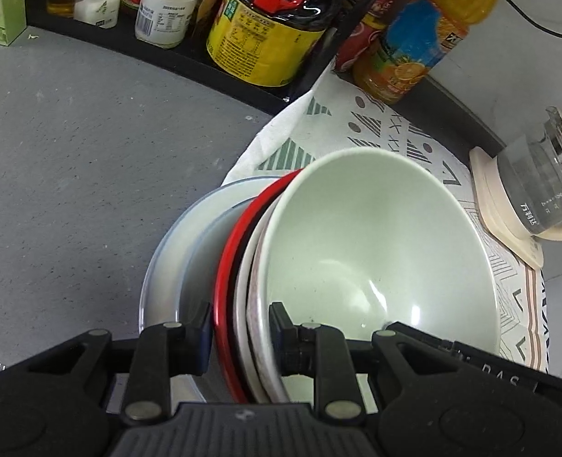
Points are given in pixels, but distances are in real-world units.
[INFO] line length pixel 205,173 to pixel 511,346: 18.2 inches
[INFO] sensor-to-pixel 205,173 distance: 10.7 inches
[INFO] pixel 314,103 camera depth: 14.2 inches
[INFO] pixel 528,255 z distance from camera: 18.1 inches
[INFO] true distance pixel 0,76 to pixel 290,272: 12.3 inches
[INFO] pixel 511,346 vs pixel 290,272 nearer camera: pixel 290,272
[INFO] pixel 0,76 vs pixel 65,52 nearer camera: pixel 0,76
